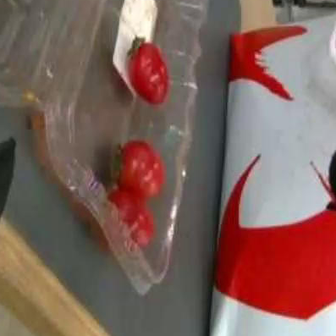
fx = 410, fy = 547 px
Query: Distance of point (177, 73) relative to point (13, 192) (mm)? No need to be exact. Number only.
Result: 126
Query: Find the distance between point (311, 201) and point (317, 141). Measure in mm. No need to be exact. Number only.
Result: 39
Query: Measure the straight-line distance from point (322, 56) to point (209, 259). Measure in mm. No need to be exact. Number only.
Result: 168
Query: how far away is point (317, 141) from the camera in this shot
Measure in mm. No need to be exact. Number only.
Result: 335
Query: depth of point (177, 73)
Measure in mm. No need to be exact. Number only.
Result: 250
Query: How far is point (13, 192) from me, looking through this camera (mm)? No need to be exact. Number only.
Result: 154
